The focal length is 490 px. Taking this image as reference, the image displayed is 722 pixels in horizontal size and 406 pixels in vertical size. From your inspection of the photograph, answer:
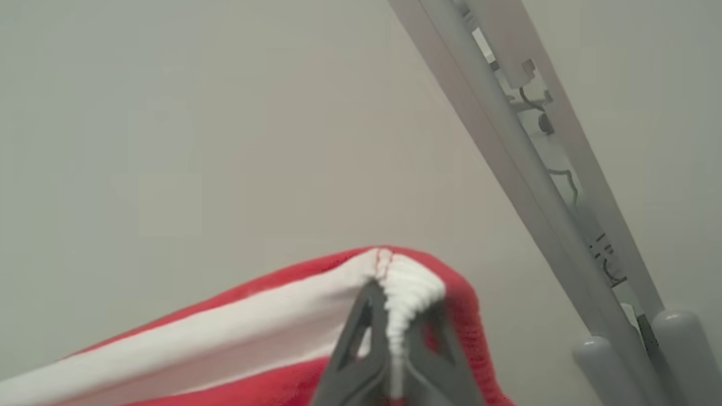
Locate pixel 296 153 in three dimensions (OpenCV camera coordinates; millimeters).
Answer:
(-55, -43, 440)

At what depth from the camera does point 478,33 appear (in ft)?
1.111

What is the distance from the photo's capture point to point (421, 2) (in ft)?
1.117

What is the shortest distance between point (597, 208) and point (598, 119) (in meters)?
0.074

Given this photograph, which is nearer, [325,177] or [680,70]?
[680,70]

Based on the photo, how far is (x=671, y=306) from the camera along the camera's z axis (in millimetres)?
393

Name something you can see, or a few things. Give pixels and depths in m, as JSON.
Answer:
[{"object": "metal ceiling rail", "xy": [489, 115], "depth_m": 0.363}]

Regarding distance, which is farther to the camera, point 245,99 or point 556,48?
point 245,99

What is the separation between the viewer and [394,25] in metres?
0.355

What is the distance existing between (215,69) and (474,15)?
0.216 metres

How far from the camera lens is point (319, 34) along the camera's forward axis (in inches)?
14.86

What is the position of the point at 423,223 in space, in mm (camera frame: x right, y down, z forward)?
(56, 18, 430)

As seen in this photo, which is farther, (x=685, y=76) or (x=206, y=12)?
(x=206, y=12)

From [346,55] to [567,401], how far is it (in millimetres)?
401

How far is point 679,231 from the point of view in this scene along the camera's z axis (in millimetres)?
362

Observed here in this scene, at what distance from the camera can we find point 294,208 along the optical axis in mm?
472

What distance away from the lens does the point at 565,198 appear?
37.9 centimetres

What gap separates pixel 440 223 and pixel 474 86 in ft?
0.403
